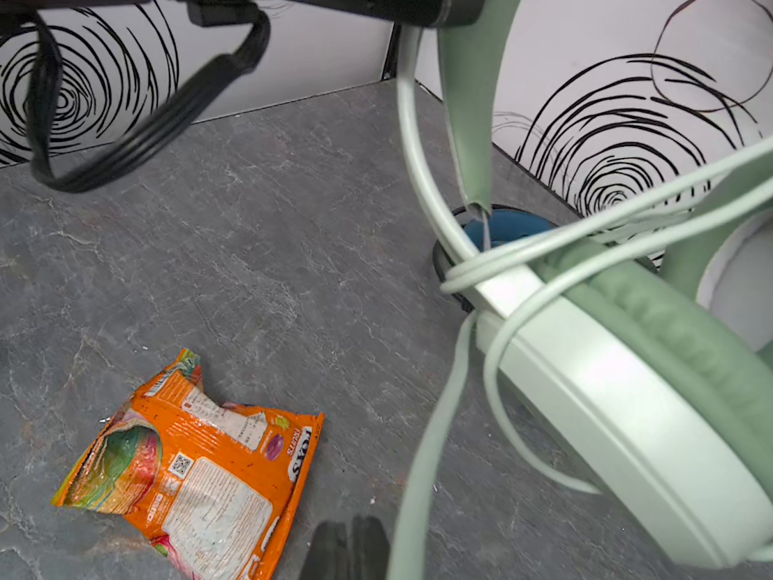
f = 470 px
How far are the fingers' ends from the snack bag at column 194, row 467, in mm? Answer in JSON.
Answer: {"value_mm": 239}
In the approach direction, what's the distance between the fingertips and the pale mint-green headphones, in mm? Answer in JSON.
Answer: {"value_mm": 28}
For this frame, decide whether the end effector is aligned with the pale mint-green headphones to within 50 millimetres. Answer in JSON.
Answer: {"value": false}
